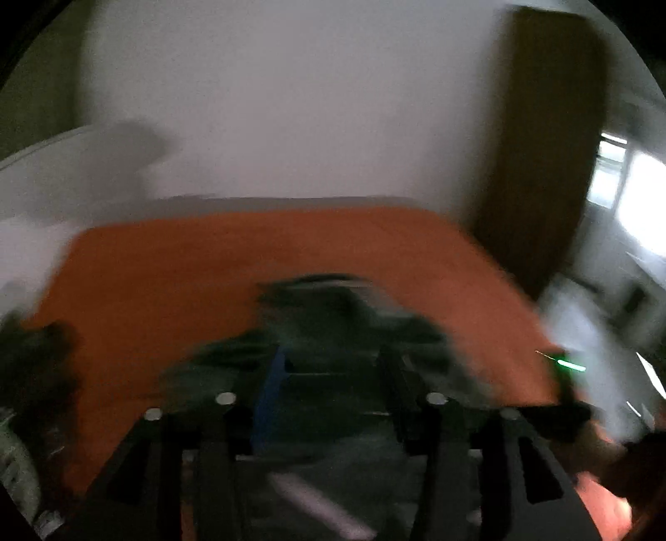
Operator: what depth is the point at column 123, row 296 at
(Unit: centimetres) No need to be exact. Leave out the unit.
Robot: 44
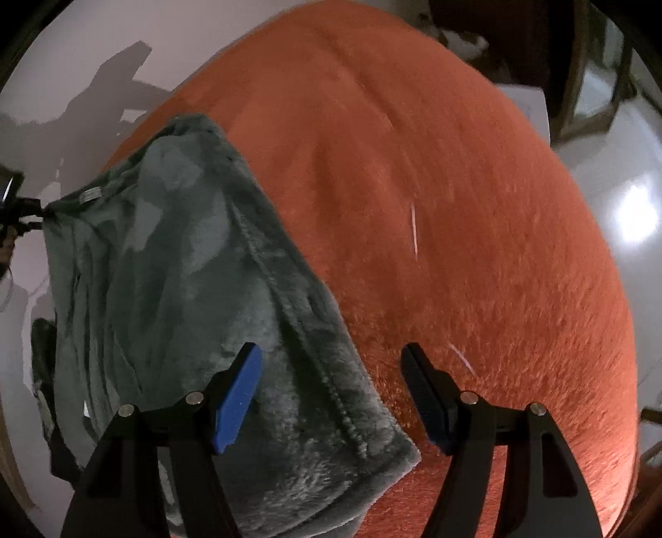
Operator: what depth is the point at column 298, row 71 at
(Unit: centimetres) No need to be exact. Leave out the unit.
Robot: 30
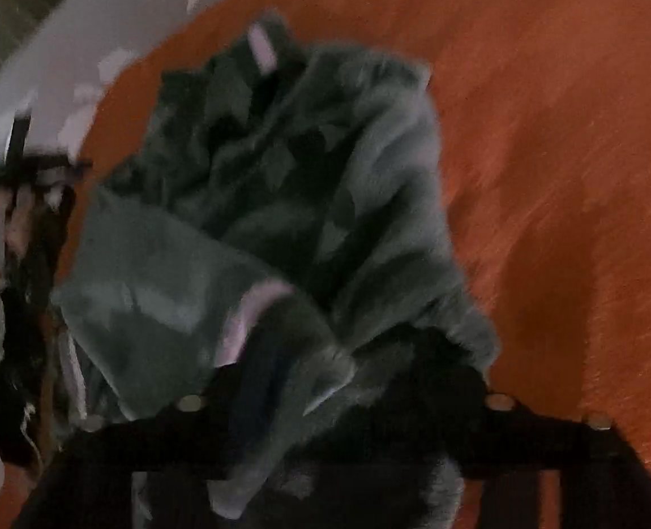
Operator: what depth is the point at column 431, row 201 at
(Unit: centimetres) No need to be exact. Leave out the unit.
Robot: 16
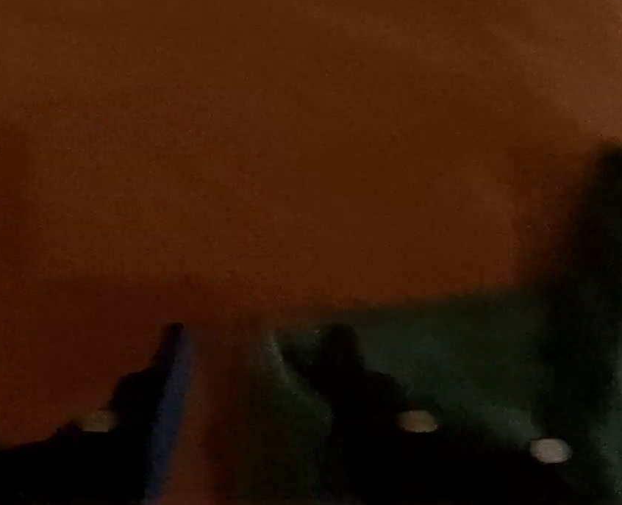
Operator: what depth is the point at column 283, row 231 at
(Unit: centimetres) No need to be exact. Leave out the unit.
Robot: 17
